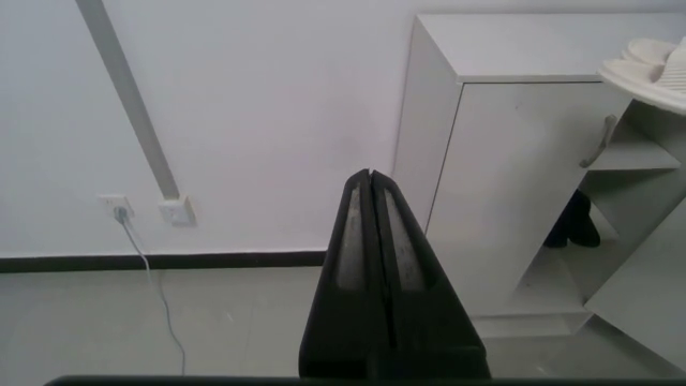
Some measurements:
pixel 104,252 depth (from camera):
123.5 cm
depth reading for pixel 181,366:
106.5 cm
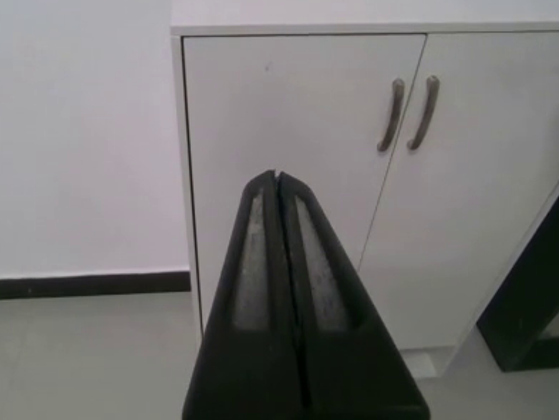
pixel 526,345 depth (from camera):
109.4 cm
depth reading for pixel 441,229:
78.9 cm
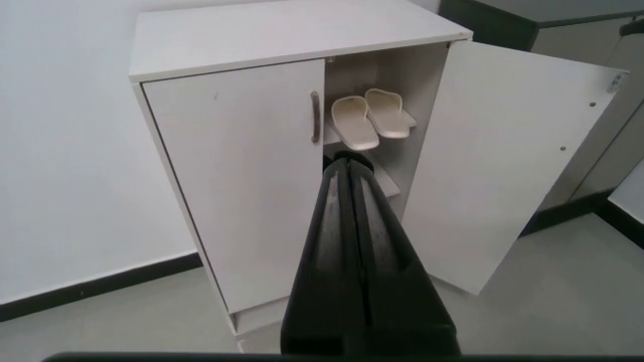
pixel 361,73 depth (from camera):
93.1 cm
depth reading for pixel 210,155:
55.6 cm
